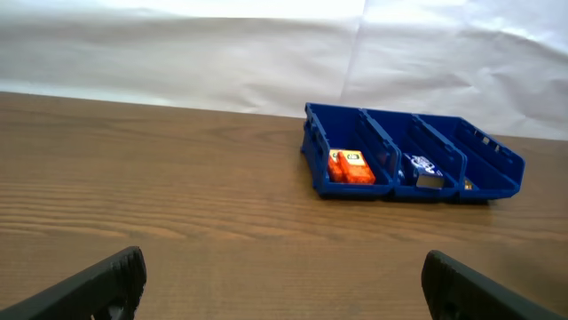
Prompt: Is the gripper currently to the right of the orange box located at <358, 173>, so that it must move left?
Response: nope

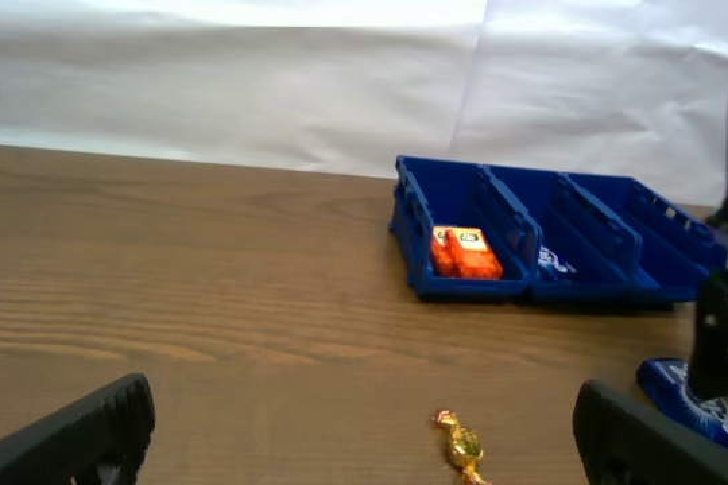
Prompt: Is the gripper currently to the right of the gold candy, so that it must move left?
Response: nope

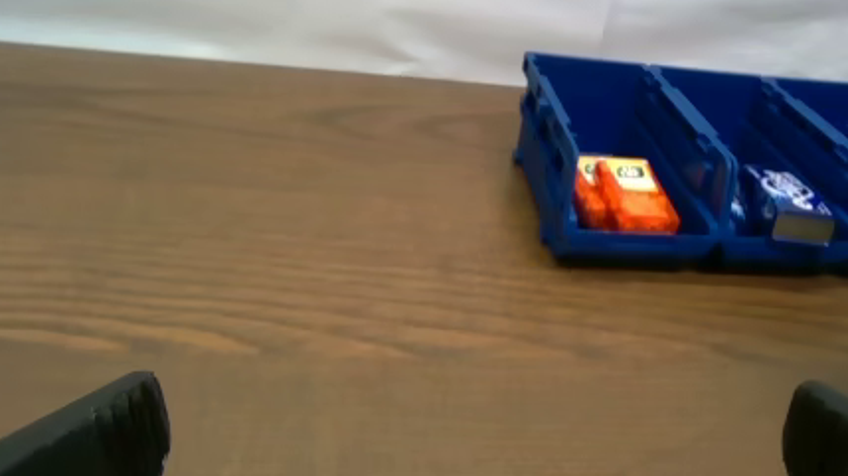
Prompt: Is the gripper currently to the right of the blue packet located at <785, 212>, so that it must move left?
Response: nope

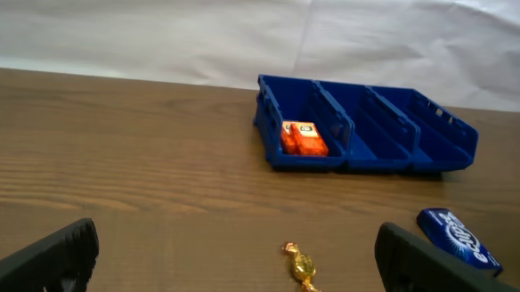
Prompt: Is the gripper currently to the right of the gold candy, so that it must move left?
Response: nope

